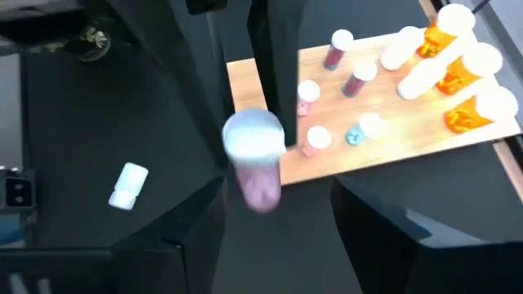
Operator check: the bottle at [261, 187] left or right of TCP?
Answer: To center on the bottle, the arm must translate left.
How much does the wrist need to advance for the fingertips to be even with the bottle? In cm, please.
Answer: In the gripper's forward direction, the gap from the tips to the bottle measures 1 cm.
